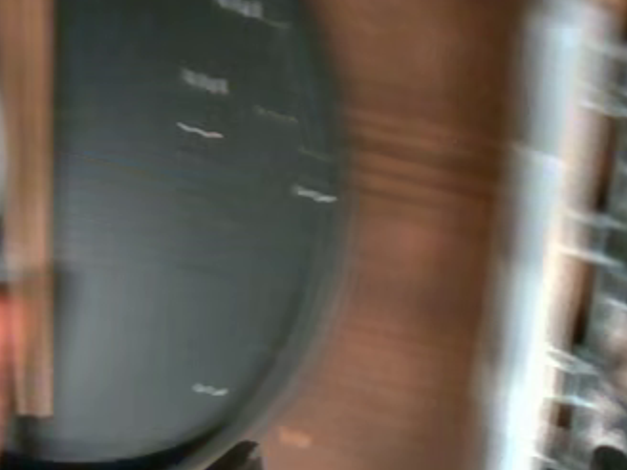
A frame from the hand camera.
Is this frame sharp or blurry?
Blurry
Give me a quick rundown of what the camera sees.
A large dark item with a rounded edge sits on a brown surface, with a light brown strip along the left. On the right there's a bright whitish vertical band, with a cluttered grey area beyond it.
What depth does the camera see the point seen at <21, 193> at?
0.339 meters.
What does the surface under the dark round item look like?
Brown wood grain
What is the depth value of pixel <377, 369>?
0.307 meters.
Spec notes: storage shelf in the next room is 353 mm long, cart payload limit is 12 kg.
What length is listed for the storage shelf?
353 mm
